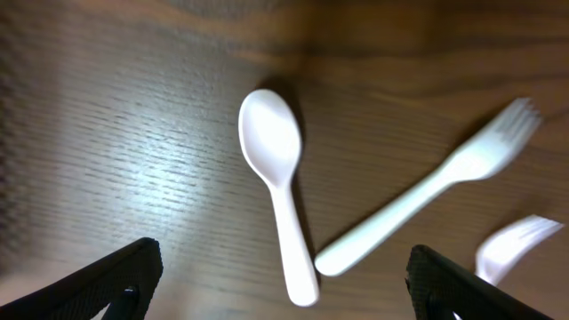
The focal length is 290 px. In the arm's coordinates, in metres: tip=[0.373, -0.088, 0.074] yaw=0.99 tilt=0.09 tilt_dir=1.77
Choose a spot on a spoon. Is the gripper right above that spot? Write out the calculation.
Spoon: at (269, 132)
Where the gripper would land: (273, 170)
Error right in the picture ~ -0.002 m
Error up in the picture ~ 0.024 m
Picture right, in the arm's axes = (cos(yaw), sin(yaw)) = (cos(0.99), sin(0.99)) = (0.549, 0.836)
Picture up, in the arm's axes = (-sin(yaw), cos(yaw)) = (-0.836, 0.549)
Move = error right * picture right + error up * picture up = -0.002 * (0.549, 0.836) + 0.024 * (-0.836, 0.549) = (-0.021, 0.012) m
Goal = tip + move = (0.373, -0.088) + (-0.021, 0.012) = (0.352, -0.076) m
Distance to move = sqrt((-0.021)**2 + 0.012**2) = 0.024 m
Lined up (within 0.02 m)? 0.024 >= 0.02, so no
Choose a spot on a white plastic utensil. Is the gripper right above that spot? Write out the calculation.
White plastic utensil: at (486, 152)
Where the gripper would land: (273, 170)
Error right in the picture ~ 0.120 m
Error up in the picture ~ 0.012 m
Picture right, in the arm's axes = (cos(yaw), sin(yaw)) = (cos(0.99), sin(0.99)) = (0.549, 0.836)
Picture up, in the arm's axes = (-sin(yaw), cos(yaw)) = (-0.836, 0.549)
Move = error right * picture right + error up * picture up = 0.120 * (0.549, 0.836) + 0.012 * (-0.836, 0.549) = (0.056, 0.107) m
Goal = tip + move = (0.373, -0.088) + (0.056, 0.107) = (0.429, 0.019) m
Distance to move = sqrt(0.056**2 + 0.107**2) = 0.121 m
Lined up (within 0.02 m)? 0.121 >= 0.02, so no
